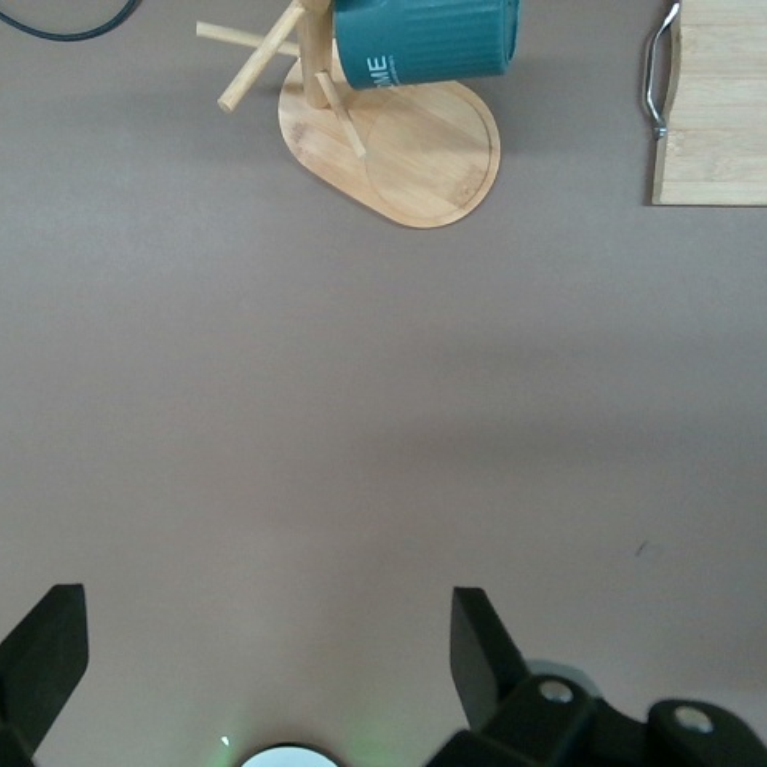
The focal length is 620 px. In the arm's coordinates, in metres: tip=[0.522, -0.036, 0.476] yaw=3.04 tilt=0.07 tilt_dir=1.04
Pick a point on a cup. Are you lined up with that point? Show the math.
Cup: at (432, 42)
Going straight down, the gripper lands at: (310, 381)
Offset right in the picture ~ 0.081 m
Offset up in the picture ~ 0.232 m
Picture right, in the arm's axes = (cos(yaw), sin(yaw)) = (cos(3.04), sin(3.04)) = (-0.995, 0.101)
Picture up, in the arm's axes = (-sin(yaw), cos(yaw)) = (-0.101, -0.995)
Move = offset right * picture right + offset up * picture up = 0.081 * (-0.995, 0.101) + 0.232 * (-0.101, -0.995) = (-0.104, -0.223) m
New position = tip + move = (0.522, -0.036) + (-0.104, -0.223) = (0.418, -0.259) m
Length of the move = sqrt((-0.104)**2 + (-0.223)**2) = 0.246 m
Lined up (within 0.02 m)? 0.246 >= 0.02, so no
